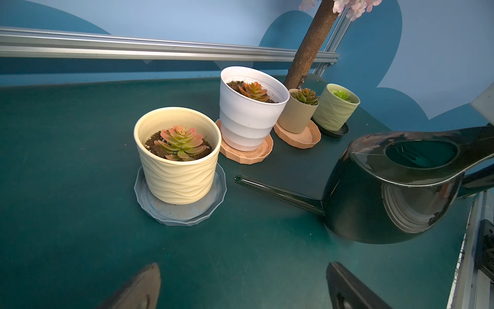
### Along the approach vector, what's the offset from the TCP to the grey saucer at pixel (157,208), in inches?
5.2in

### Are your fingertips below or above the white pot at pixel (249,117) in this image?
Below

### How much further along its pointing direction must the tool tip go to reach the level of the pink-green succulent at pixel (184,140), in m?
0.158m

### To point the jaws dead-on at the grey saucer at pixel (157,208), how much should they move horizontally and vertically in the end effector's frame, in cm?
Left 12.5cm and down 7.7cm

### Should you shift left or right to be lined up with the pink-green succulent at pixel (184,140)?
Left

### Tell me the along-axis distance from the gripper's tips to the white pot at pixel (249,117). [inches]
9.2in

